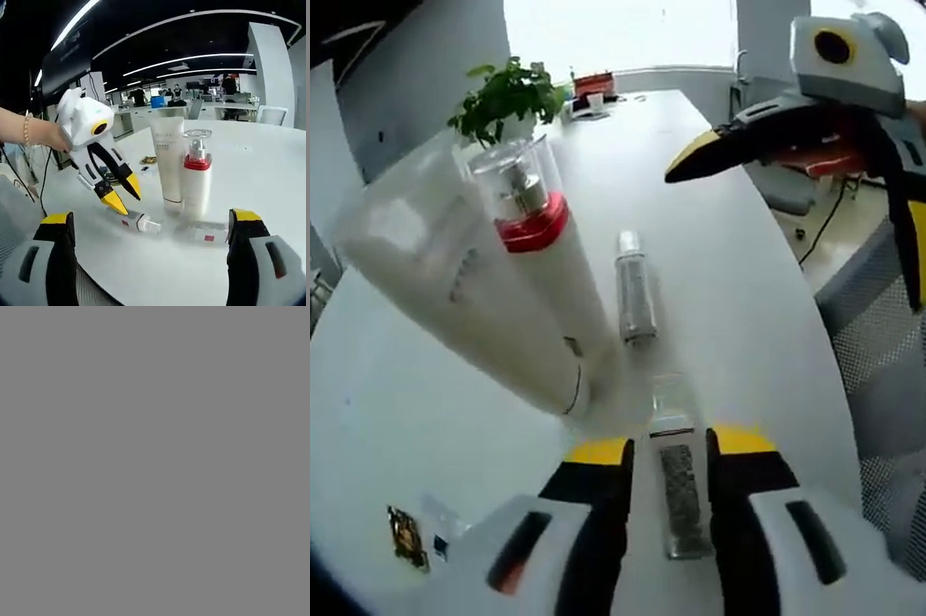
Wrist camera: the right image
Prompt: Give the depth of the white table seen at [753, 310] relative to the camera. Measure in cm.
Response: Close to 21.7 cm.

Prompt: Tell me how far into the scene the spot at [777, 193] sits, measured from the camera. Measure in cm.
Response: I'd estimate 95.6 cm.

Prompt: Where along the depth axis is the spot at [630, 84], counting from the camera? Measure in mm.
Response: Estimated at 1578 mm.

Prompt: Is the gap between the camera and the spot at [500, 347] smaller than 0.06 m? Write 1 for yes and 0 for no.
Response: 0

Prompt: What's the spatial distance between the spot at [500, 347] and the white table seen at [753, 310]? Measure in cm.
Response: Roughly 20.3 cm in a straight line.

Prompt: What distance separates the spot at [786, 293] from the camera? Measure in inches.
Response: It's 8.7 in away.

